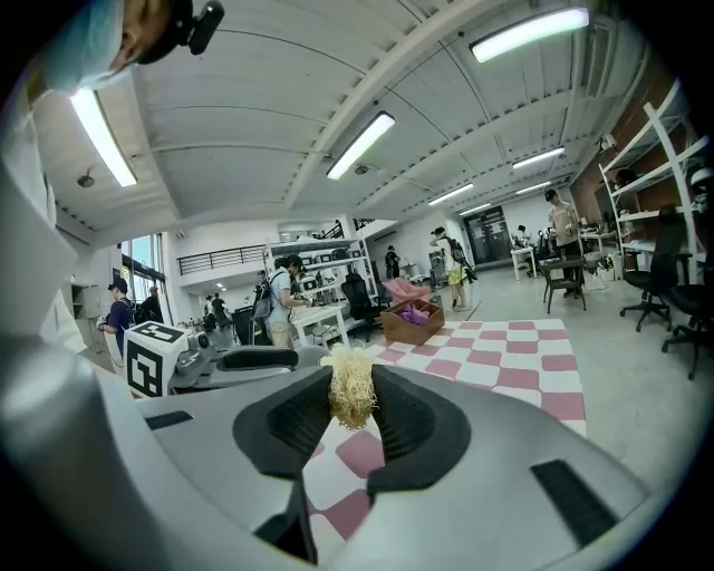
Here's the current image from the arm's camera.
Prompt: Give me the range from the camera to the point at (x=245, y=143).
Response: Along the camera's viewing axis, the point at (x=245, y=143) is 1.45 meters out.

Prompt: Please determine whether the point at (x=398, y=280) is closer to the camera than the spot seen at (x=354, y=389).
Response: nope

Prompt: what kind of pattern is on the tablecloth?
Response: pink and white checks

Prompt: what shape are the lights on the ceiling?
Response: long and rectangular

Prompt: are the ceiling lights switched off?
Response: no, the ceiling lights are on.

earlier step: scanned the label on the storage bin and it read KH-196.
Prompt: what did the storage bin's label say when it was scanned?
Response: the label on the storage bin read KH-196.

